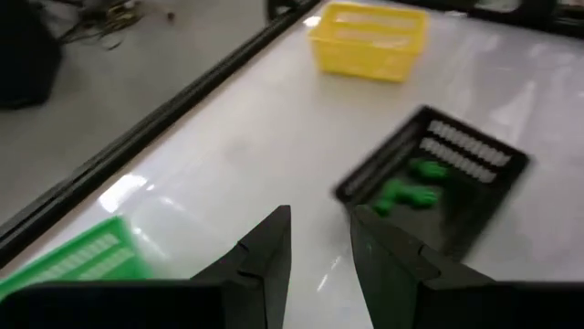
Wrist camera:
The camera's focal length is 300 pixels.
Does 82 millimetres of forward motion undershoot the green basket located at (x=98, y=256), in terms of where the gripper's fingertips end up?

Yes.

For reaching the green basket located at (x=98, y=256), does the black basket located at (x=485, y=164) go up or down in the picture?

Down.

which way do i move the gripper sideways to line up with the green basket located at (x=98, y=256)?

Left.

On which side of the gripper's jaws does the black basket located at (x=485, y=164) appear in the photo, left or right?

Right.

